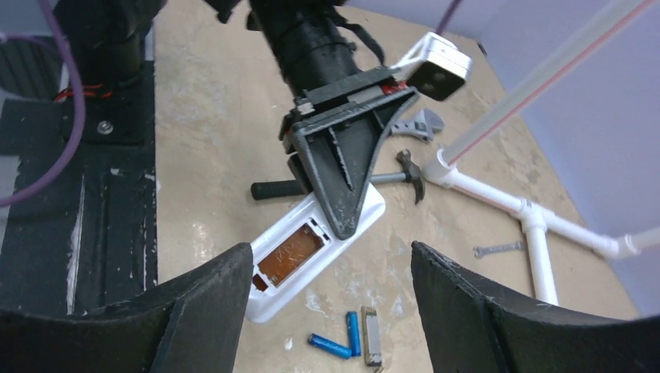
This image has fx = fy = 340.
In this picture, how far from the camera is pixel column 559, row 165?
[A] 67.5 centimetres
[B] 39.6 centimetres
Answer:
A
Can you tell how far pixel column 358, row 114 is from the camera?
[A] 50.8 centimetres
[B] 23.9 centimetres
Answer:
B
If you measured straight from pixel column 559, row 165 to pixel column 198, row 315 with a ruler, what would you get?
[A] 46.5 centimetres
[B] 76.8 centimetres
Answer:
B
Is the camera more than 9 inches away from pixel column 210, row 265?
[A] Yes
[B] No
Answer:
B
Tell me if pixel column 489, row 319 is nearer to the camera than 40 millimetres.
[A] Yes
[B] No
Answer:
B
